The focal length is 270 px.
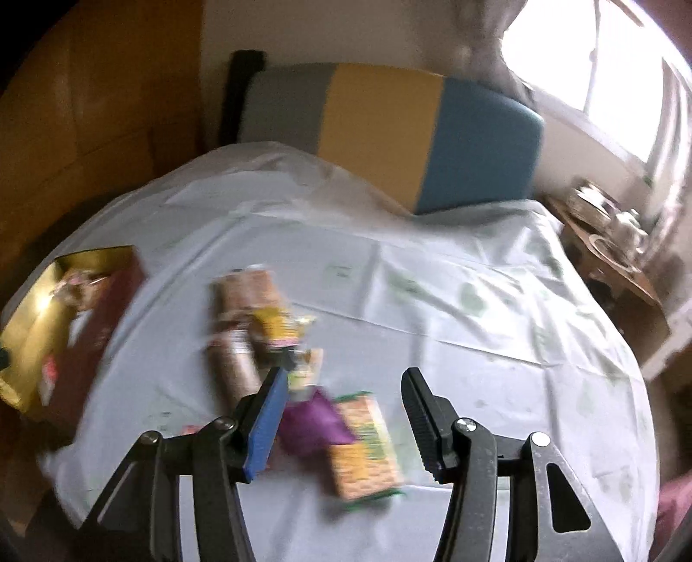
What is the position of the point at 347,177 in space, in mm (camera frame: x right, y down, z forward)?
(14, -422, 829)

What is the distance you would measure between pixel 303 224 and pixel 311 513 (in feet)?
1.321

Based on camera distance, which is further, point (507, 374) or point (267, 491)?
point (507, 374)

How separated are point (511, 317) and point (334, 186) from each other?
0.680 metres

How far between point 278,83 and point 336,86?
24.4 cm

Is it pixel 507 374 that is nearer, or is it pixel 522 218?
pixel 507 374

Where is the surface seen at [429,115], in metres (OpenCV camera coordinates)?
(0.267, -0.583, 0.652)

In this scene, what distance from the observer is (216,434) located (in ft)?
0.215

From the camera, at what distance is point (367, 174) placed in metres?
0.821

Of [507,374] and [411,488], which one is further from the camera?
[507,374]

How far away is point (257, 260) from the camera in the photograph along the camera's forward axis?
1.159 feet

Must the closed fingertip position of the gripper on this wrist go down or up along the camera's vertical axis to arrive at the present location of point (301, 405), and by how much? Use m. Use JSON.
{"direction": "down", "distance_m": 0.038}

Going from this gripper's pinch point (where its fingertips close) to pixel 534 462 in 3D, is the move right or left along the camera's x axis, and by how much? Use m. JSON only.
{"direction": "right", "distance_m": 0.053}

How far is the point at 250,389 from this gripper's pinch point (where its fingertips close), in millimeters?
118

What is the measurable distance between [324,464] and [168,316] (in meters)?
0.242

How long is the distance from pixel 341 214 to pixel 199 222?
39.4 cm

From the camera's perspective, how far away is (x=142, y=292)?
0.959 ft

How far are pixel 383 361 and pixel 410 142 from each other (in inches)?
29.25

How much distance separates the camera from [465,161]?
0.693 meters

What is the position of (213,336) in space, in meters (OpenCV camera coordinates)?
(-0.141, 0.037, 0.264)

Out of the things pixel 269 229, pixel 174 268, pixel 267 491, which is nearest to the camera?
pixel 267 491

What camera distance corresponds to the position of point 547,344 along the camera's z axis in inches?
11.62

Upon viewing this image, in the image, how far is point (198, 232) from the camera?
0.395 meters

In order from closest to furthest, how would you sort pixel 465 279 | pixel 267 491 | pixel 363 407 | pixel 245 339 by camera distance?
1. pixel 267 491
2. pixel 363 407
3. pixel 245 339
4. pixel 465 279

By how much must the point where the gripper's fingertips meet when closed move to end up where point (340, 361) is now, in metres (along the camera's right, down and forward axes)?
(-0.004, 0.023, 0.136)

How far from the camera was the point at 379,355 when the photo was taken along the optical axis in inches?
10.74

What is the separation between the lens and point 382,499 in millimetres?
171
